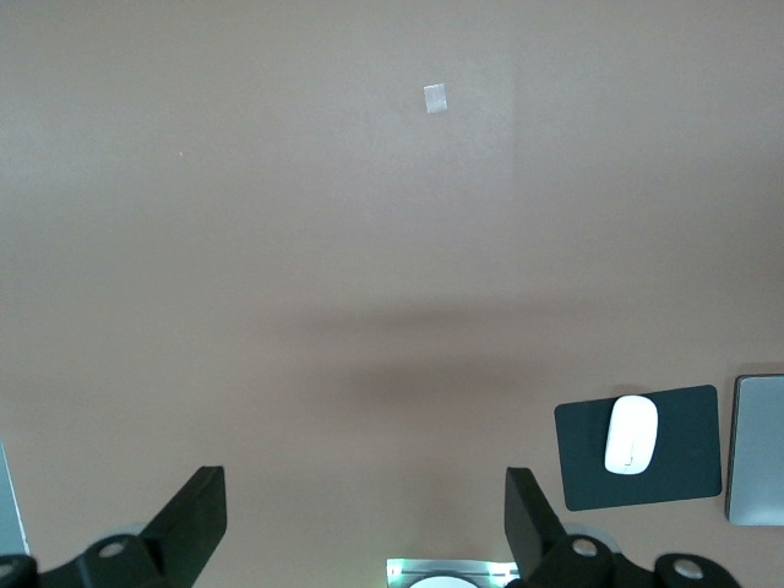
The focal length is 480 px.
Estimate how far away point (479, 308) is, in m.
0.61
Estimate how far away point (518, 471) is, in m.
0.14
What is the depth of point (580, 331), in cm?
60.7
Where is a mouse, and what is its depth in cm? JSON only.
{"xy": [632, 429], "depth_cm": 61.6}
